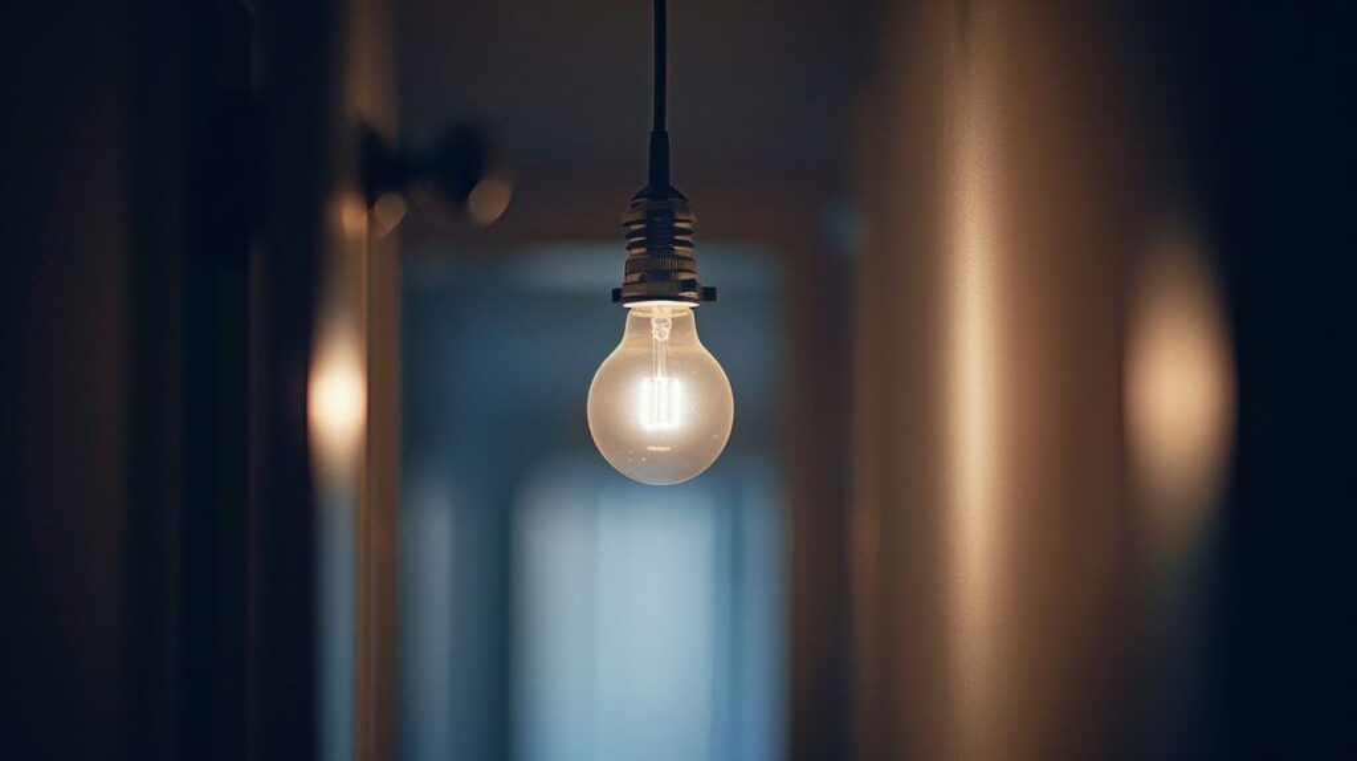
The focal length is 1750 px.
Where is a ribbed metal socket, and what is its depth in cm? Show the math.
Position in the image: (660, 251)
Opposite edges: (656, 192), (664, 300)
Size in pixels = √((664 − 656)² + (300 − 192)²) = 108 px
Actual size ≈ 4.5 cm
Distance = focal length × actual size ÷ size in pixels = 1750 × 4.5 ÷ 108 = 72.9 cm
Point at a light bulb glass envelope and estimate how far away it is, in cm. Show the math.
Position in the image: (660, 399)
Opposite edges: (660, 484), (661, 302)
Size in pixels = √((661 − 660)² + (484 − 302)²) = 182 px
Actual size ≈ 7.9 cm
Distance = focal length × actual size ÷ size in pixels = 1750 × 7.9 ÷ 182 = 76.0 cm
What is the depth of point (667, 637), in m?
0.908
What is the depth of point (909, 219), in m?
0.853
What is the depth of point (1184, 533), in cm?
57.8
